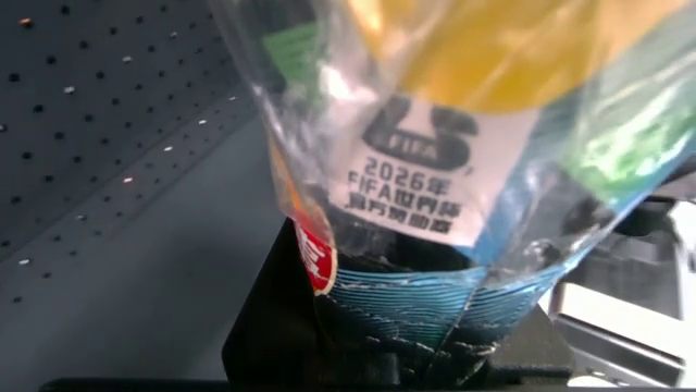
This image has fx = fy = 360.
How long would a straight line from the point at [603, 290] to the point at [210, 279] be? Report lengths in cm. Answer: 52.7
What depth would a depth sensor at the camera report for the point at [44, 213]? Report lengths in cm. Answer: 27.7
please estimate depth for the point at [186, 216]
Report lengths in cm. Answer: 36.2
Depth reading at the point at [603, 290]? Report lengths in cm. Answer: 50.6
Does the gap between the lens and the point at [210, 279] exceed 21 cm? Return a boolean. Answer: true
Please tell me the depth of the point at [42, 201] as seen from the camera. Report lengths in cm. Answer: 27.2
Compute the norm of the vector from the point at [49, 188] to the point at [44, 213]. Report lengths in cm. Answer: 2.1
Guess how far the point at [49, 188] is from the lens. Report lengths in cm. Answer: 27.2
